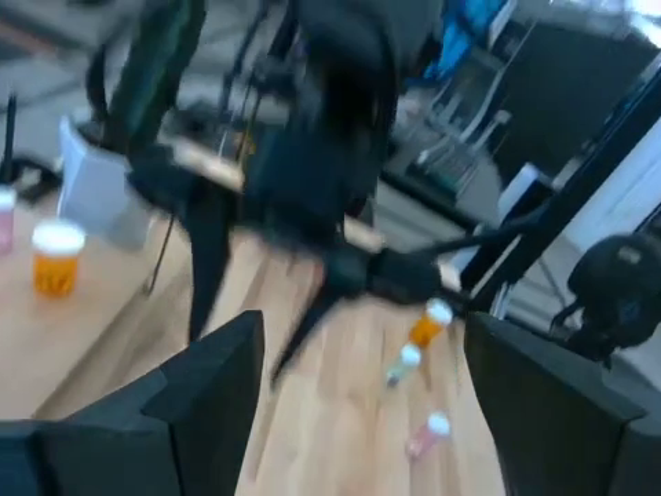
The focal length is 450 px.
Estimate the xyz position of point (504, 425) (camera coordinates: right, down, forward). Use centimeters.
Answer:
(3.4, 3.5, 8.7)

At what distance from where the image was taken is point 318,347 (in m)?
0.630

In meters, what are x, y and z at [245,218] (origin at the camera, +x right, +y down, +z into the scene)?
(-0.049, -0.017, 0.260)

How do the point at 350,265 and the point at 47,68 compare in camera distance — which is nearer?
the point at 350,265

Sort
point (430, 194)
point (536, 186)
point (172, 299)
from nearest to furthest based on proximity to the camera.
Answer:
1. point (172, 299)
2. point (430, 194)
3. point (536, 186)

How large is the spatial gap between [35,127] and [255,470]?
7.598ft

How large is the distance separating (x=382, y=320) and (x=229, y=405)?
0.678 metres

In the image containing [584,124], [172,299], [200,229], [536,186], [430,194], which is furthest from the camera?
[584,124]

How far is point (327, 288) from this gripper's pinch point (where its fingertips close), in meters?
0.145

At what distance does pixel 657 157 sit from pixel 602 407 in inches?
190.64

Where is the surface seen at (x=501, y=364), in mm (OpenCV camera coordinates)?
(34, 23, 87)

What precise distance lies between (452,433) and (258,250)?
407mm

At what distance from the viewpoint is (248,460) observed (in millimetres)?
458

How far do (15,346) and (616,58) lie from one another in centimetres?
294.1

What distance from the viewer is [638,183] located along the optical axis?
4005mm

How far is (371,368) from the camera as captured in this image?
64.4 centimetres

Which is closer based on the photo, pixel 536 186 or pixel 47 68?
pixel 536 186

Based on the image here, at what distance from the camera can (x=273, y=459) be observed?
47.1cm

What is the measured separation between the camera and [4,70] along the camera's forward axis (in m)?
2.418

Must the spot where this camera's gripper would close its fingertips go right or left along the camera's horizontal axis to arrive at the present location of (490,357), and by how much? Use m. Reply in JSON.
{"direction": "right", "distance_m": 0.024}

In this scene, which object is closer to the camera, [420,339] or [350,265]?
[350,265]

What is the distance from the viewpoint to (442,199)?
1135mm

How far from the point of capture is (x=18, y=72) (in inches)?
97.15

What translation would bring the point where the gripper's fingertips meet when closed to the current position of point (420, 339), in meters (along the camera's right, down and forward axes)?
(0.140, 0.131, 0.629)

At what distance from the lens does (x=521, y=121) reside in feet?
9.063

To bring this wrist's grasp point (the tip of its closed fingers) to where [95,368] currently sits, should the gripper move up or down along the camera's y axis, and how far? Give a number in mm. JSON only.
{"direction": "down", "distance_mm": 107}

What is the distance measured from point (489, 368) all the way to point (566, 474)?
0.086 feet
